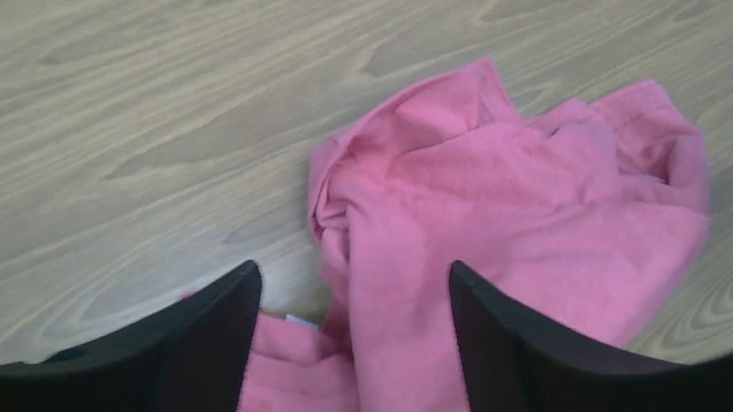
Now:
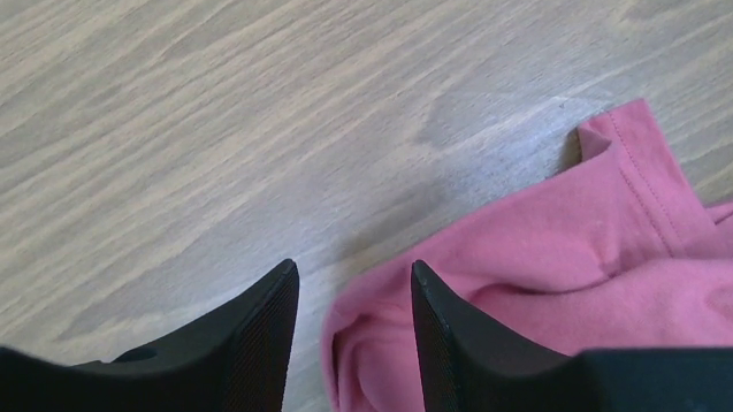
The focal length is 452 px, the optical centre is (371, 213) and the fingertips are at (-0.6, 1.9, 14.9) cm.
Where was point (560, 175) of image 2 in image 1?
[452, 72]
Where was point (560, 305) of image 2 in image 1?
[444, 147]
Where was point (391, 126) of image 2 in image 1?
[348, 61]
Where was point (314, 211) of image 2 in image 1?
[297, 106]
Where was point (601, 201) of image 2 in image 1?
[471, 91]
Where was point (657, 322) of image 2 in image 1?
[493, 150]
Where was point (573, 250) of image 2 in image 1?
[450, 118]
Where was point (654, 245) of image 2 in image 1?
[492, 122]
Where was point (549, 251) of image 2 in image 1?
[442, 115]
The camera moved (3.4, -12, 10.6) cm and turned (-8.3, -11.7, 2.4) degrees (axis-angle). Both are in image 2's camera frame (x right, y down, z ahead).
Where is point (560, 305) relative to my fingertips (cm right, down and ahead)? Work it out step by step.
In image 1: (444, 147)
Lens distortion: small
With the camera's turn undone = (444, 147) rotated by (8.3, 11.7, -2.4) degrees = (543, 67)
Parallax in y = 67 - 305 = -238 px
Pixels from centre = 67 - 213 = -146 px
Depth = (focal length × move down - pixels from centre × move ahead) / parallax = (452 × (-12) - (-146) × 10.6) / (-238) = (-5424 - (-1547.6)) / (-238) = -3876.4 / (-238) = 16.3 cm
Right of the camera = (x - centre x) × depth / focal length = (560 - 371) × 16.3 / 452 = 6.8 cm
Down from the camera = (y - centre y) × depth / focal length = (305 - 213) × 16.3 / 452 = 3.3 cm
From the fingertips = (right, down, depth) - fingertips = (6.8, 3.3, 16.3) - (-0.6, 1.9, 14.9) = (7.4, 1.4, 1.4) cm
Between the fingers? no
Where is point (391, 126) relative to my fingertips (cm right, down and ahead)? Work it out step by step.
In image 1: (348, 61)
Lens distortion: small
With the camera's turn undone = (348, 61) rotated by (8.3, 11.7, -2.4) degrees = (434, -19)
Parallax in y = -19 - 126 = -145 px
Pixels from centre = -19 - 213 = -232 px
Depth = (focal length × move down - pixels from centre × move ahead) / parallax = (452 × (-12) - (-232) × 10.6) / (-145) = (-5424 - (-2459.2)) / (-145) = -2964.8 / (-145) = 20.4 cm
Right of the camera = (x - centre x) × depth / focal length = (391 - 371) × 20.4 / 452 = 0.9 cm
Down from the camera = (y - centre y) × depth / focal length = (126 - 213) × 20.4 / 452 = -3.9 cm
From the fingertips = (right, down, depth) - fingertips = (0.9, -3.9, 20.4) - (-0.6, 1.9, 14.9) = (1.5, -5.8, 5.5) cm
Between the fingers? no
